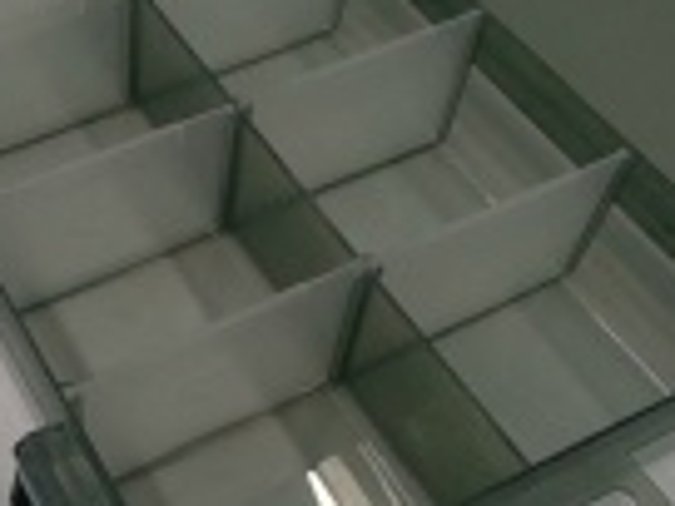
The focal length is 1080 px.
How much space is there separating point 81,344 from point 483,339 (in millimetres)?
90

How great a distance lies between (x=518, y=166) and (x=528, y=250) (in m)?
0.04

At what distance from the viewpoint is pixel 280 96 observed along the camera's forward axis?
23.9cm

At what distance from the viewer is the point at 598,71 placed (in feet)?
1.00

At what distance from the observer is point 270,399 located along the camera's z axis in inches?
9.01

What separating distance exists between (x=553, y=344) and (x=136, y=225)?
9.7cm

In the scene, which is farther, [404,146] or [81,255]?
[404,146]

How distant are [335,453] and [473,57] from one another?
3.99 inches

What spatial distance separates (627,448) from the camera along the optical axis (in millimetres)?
202

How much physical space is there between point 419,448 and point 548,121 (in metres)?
0.09

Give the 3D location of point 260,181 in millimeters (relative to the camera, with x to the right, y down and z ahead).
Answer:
(-17, -15, 236)

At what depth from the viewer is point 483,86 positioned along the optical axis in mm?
278

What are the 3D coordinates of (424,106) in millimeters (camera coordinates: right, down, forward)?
(19, -35, 275)

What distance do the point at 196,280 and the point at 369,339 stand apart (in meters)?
0.05

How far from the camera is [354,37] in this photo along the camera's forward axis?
1.012 feet

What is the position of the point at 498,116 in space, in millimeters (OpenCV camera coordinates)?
(37, -32, 280)

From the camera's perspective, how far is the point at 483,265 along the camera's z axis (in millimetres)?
240

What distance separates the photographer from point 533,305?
0.26m

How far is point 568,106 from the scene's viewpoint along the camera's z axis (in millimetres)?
254
